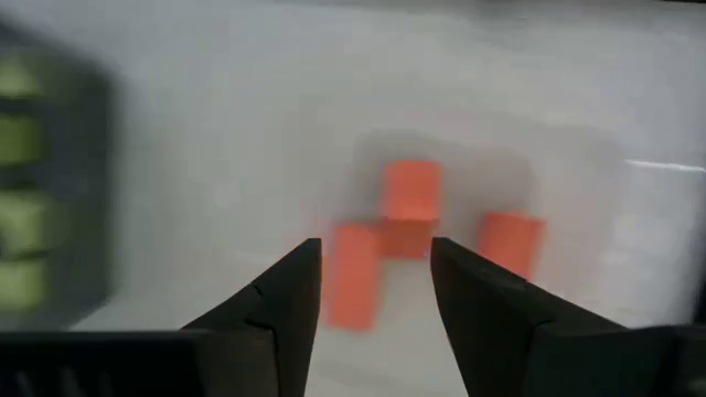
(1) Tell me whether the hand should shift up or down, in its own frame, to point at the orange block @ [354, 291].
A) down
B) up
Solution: A) down
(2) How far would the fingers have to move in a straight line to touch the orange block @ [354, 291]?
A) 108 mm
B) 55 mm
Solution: A) 108 mm
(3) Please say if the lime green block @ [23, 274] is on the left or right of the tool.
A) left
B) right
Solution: A) left
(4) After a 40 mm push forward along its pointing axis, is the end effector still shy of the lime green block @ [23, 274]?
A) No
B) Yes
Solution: B) Yes
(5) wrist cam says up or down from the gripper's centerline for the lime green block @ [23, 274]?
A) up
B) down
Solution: B) down
